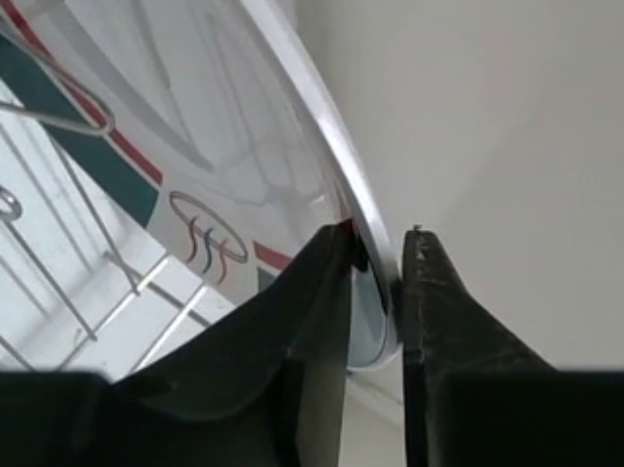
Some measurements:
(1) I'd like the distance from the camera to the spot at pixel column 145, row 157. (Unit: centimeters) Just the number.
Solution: 20.3
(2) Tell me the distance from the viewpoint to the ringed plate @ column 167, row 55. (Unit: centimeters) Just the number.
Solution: 16.2
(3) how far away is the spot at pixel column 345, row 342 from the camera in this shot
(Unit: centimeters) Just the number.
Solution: 13.1
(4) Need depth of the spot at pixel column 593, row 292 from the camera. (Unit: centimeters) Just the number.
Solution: 47.5
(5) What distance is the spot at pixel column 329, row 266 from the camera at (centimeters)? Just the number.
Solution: 12.0
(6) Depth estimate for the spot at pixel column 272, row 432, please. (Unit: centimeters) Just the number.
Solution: 7.0
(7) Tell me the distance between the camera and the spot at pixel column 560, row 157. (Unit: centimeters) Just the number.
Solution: 39.1
